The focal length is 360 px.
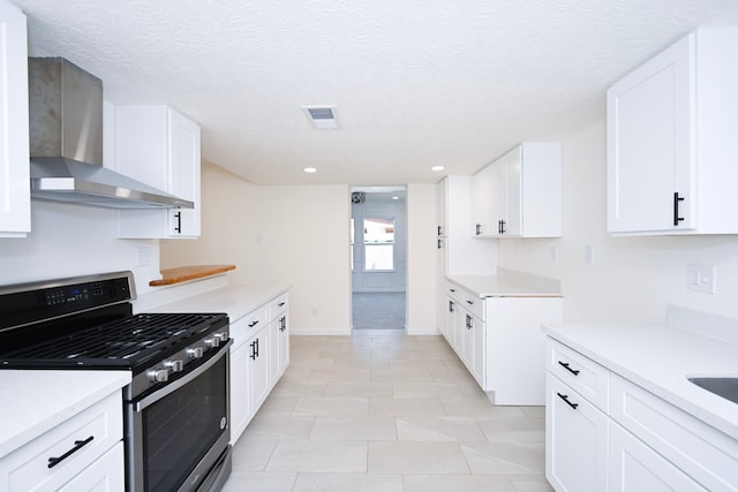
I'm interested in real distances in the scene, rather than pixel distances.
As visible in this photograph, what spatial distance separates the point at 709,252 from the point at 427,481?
5.97 ft

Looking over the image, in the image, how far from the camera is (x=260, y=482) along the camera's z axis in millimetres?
2047

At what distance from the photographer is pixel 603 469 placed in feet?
4.61

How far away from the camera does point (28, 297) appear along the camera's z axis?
152 centimetres

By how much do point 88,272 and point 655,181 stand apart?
2.80 metres

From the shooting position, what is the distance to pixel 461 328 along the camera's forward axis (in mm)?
3715

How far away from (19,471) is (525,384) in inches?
118

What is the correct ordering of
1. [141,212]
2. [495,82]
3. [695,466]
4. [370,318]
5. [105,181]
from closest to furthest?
[695,466]
[105,181]
[495,82]
[141,212]
[370,318]

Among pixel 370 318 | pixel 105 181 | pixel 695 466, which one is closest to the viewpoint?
pixel 695 466

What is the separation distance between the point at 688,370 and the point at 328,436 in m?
2.08

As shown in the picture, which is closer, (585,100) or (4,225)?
(4,225)

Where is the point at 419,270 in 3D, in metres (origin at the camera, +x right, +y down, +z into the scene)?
(0.71, 0.34, 5.15)

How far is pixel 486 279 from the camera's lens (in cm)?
405

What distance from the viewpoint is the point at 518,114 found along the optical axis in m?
2.28

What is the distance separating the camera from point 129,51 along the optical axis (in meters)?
1.52

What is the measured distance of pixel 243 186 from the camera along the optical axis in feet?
17.0

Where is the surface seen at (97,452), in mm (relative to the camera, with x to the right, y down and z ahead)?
(-853, 649, 1137)

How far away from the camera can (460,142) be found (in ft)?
9.61

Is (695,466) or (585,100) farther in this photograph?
(585,100)

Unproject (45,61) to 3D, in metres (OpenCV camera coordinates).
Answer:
(-1.39, -0.79, 1.55)

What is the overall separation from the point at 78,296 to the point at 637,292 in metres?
2.98

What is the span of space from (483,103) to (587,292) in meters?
1.54
